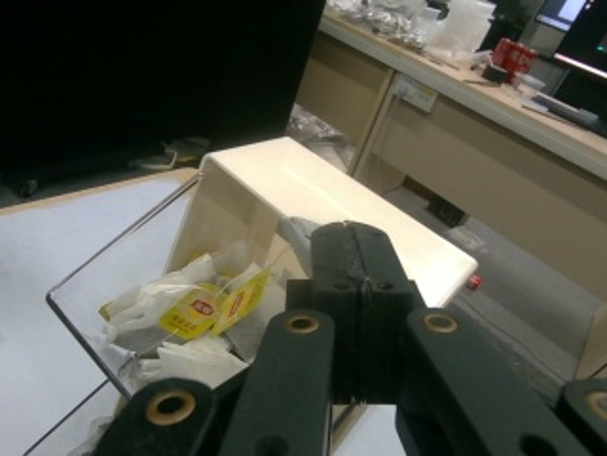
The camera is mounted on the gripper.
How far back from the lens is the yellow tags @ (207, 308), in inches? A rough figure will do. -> about 8in
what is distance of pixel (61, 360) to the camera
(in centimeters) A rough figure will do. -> about 36cm
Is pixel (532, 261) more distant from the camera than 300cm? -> no
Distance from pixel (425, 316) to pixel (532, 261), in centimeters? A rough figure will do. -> about 230cm
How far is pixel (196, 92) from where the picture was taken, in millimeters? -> about 1372mm
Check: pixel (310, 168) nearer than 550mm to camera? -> yes
